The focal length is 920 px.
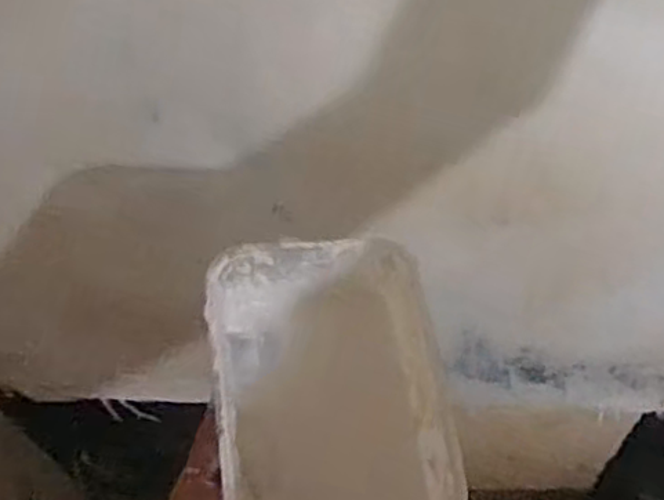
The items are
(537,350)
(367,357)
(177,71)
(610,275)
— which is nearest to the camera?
(367,357)

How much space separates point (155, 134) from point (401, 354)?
0.918 feet

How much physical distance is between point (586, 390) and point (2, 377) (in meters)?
0.665

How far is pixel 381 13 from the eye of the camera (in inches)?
22.45

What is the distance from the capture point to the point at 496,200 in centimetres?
71.8

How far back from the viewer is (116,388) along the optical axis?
3.686ft

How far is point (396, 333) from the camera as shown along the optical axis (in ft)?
1.666

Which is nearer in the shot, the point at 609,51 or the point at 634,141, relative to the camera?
the point at 609,51

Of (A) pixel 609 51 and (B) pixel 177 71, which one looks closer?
(A) pixel 609 51

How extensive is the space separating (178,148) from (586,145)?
11.79 inches

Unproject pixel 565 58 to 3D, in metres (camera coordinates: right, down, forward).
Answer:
(0.149, -0.122, 0.579)

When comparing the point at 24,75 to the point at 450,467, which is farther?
the point at 24,75

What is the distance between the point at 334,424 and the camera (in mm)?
498

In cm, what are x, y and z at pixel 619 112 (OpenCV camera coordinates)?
(19.9, -9.5, 62.2)

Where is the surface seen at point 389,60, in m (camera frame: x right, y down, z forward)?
(0.038, -0.124, 0.602)

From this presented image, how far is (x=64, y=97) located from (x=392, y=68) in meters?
0.243

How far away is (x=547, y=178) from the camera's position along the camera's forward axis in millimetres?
692

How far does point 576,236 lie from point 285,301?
13.37 inches

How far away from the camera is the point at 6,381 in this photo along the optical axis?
3.548ft

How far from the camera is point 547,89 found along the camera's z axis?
606mm

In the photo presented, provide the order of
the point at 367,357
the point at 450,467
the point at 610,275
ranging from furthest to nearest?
the point at 610,275 → the point at 367,357 → the point at 450,467

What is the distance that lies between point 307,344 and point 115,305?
0.656m

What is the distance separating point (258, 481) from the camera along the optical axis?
19.03 inches
